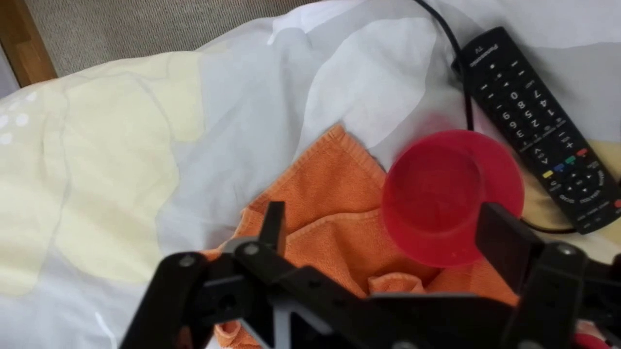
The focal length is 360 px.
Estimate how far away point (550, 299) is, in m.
0.085
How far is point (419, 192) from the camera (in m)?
0.339
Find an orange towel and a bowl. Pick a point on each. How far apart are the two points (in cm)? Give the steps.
Orange towel: at (342, 232), depth ≈ 34.6 cm
Bowl: at (452, 194), depth ≈ 34.0 cm
Offset across the image ≈ 11.1 cm
Depth offset = 34.6 - 34.0 = 0.6 cm
Straight-line distance = √(offset across the image² + depth offset²) = √(11.1² + 0.6²) = 11.1 cm
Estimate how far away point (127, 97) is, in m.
0.338
